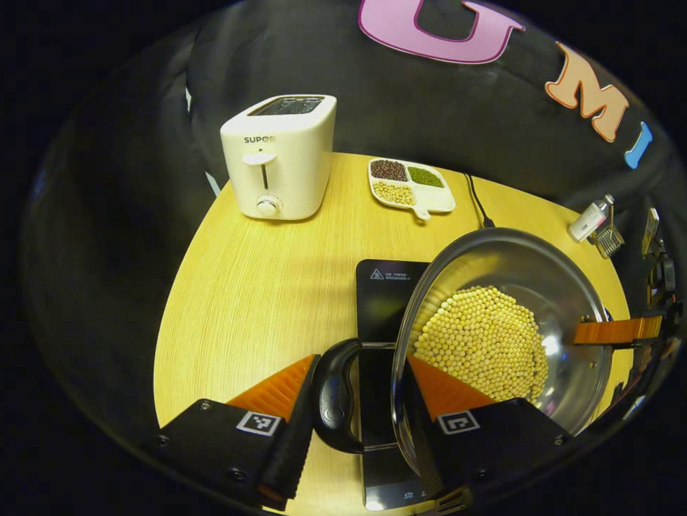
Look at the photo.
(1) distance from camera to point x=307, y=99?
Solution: 28.5 cm.
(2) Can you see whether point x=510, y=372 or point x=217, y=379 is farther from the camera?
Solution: Point x=217, y=379.
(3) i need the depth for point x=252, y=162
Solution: 21.8 cm.
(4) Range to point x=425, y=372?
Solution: 10.8 cm.
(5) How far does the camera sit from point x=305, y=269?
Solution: 28.1 cm.
